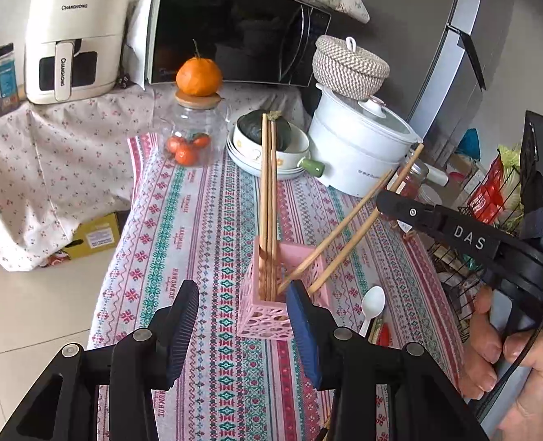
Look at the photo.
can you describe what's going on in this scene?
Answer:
a table with a striped, patterned cloth holds a pink basket with wooden sticks in it, a white spoon, some bowls, a white pot and a glass jar with an orange fruit on top. a black gripper reaches in from the bottom, and a person's hand is holding another black device on the right. a white appliance sits on a floral cloth at the left, and there's a dark microwave at the back.
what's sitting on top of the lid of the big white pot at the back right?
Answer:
a small woven basket with a lid
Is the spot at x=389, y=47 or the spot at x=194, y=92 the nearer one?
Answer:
The spot at x=194, y=92.
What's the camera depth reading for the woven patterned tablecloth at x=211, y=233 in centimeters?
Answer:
35.7 centimetres.
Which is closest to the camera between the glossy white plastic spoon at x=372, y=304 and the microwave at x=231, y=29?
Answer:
The glossy white plastic spoon.
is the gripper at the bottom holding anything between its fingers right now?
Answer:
no, nothing
